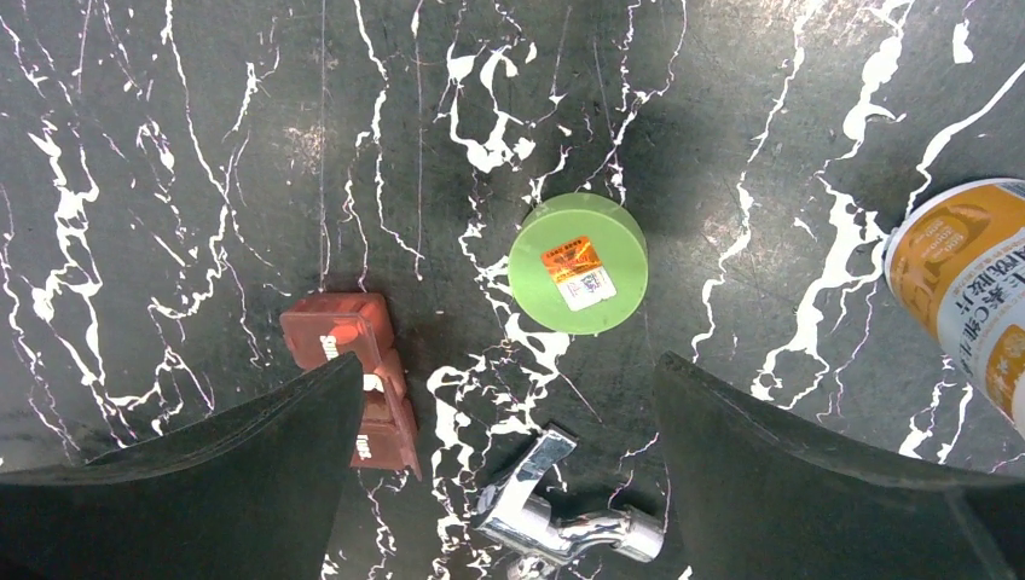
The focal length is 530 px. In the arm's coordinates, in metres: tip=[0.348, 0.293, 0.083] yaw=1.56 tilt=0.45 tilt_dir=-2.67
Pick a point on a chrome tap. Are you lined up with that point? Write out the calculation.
Chrome tap: at (549, 543)
Spot straight below the gripper: (534, 290)
Error right in the image ≈ 0.010 m
Error up in the image ≈ -0.136 m
Image right, in the arm's axes = (cos(yaw), sin(yaw)) = (cos(1.56), sin(1.56)) = (0.011, 1.000)
Image up, in the arm's axes = (-sin(yaw), cos(yaw)) = (-1.000, 0.011)
Move = error right × image right + error up × image up = 0.010 × (0.011, 1.000) + (-0.136) × (-1.000, 0.011) = (0.136, 0.009) m
Goal = tip + move = (0.348, 0.293) + (0.136, 0.009) = (0.484, 0.302) m
Length of the move = √(0.136² + 0.009²) = 0.136 m
Lined up (within 0.02 m)? 0.136 ≥ 0.02, so no
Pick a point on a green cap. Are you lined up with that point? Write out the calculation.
Green cap: at (578, 254)
Spot straight below the gripper: (534, 290)
Error right in the image ≈ 0.015 m
Error up in the image ≈ 0.015 m
Image right, in the arm's axes = (cos(yaw), sin(yaw)) = (cos(1.56), sin(1.56)) = (0.011, 1.000)
Image up, in the arm's axes = (-sin(yaw), cos(yaw)) = (-1.000, 0.011)
Move = error right × image right + error up × image up = 0.015 × (0.011, 1.000) + 0.015 × (-1.000, 0.011) = (-0.015, 0.015) m
Goal = tip + move = (0.348, 0.293) + (-0.015, 0.015) = (0.333, 0.308) m
Length of the move = √((-0.015)² + 0.015²) = 0.021 m
Lined up (within 0.02 m)? 0.021 ≥ 0.02, so no
